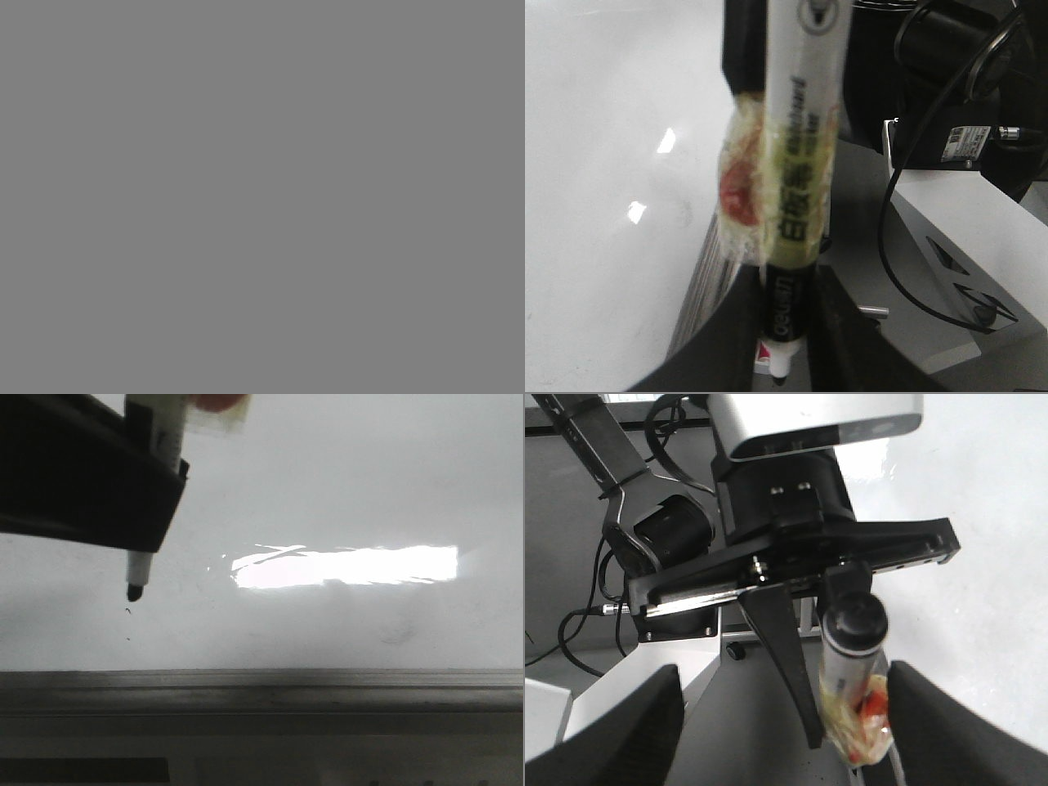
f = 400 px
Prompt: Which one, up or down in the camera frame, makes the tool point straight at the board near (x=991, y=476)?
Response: up

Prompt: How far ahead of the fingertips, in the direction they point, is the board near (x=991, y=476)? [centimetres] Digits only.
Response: 27.0

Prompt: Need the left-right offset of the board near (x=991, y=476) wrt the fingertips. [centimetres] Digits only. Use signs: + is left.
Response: -18.4

